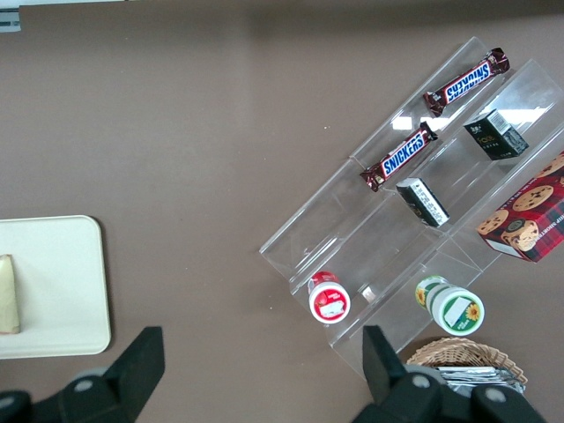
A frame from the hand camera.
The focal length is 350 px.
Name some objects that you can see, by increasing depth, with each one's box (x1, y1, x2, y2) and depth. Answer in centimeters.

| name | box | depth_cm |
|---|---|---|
| white red-labeled bottle | [308, 271, 351, 324] | 41.3 |
| small black box | [397, 178, 449, 227] | 45.2 |
| small black box | [464, 109, 529, 160] | 47.3 |
| brown candy bar | [360, 122, 437, 191] | 53.0 |
| clear plastic organizer | [260, 38, 564, 374] | 61.9 |

